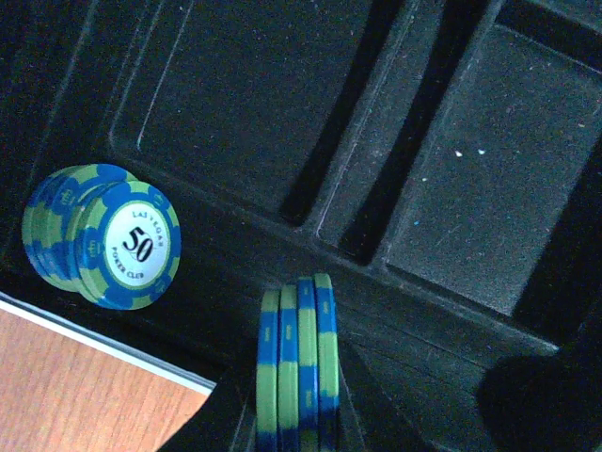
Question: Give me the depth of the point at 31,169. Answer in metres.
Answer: 0.104 meters.

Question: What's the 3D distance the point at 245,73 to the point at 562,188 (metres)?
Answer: 0.119 meters.

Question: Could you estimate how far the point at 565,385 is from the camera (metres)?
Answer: 0.118 meters.

